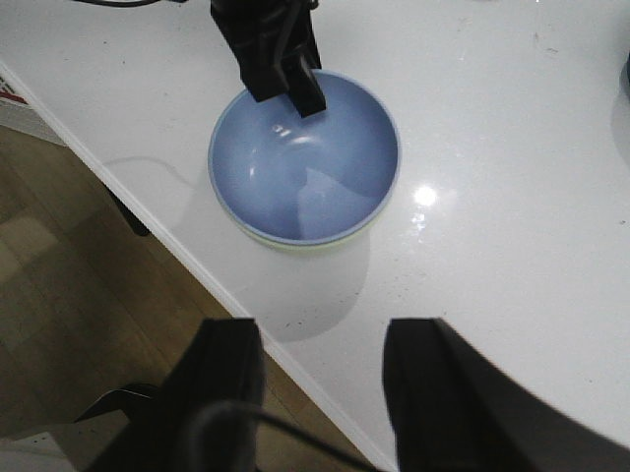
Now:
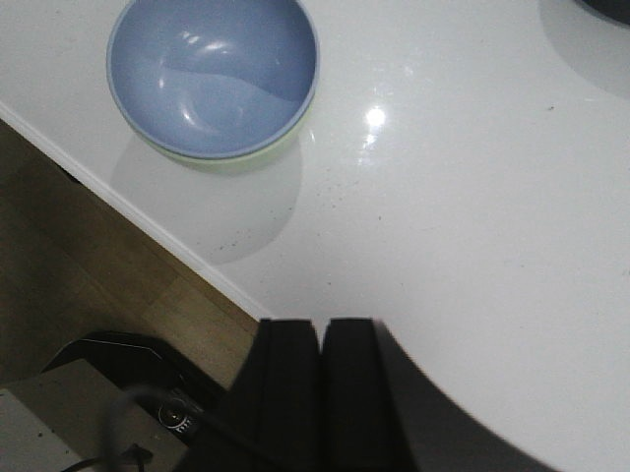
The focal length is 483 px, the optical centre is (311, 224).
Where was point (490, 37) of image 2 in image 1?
[559, 148]
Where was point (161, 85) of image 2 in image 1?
[252, 172]
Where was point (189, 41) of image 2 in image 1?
[280, 134]
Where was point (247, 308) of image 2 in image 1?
[308, 390]
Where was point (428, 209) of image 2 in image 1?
[493, 310]
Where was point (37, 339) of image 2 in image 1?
[79, 383]
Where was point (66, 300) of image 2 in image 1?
[111, 347]
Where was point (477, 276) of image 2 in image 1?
[541, 385]
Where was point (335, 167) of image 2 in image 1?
[402, 258]
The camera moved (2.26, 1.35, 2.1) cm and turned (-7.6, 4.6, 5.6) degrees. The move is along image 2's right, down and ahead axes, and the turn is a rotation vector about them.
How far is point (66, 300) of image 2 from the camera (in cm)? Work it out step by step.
Match in image 1: (111, 347)
Lens distortion: small
With the camera's turn undone = (111, 347) rotated by (7.6, -4.6, -5.6) degrees = (80, 305)
Shift in x = 80 - 66 = 14 px
Pixels from centre = 80 - 311 = -231 px
Depth = (focal length * move right - pixels from centre * move ahead) / shift = (483 * 2.26 - (-231) * 2.1) / 14 = (1091.58 - (-485.1)) / 14 = 1576.68 / 14 = 112.6 cm
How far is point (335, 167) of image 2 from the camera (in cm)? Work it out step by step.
Match in image 1: (402, 258)
Lens distortion: small
With the camera's turn undone = (402, 258) rotated by (7.6, -4.6, -5.6) degrees = (362, 187)
Shift in x = 362 - 335 = 27 px
Pixels from centre = 362 - 311 = 51 px
Depth = (focal length * move right - pixels from centre * move ahead) / shift = (483 * 2.26 - 51 * 2.1) / 27 = (1091.58 - 107.1) / 27 = 984.48 / 27 = 36.5 cm
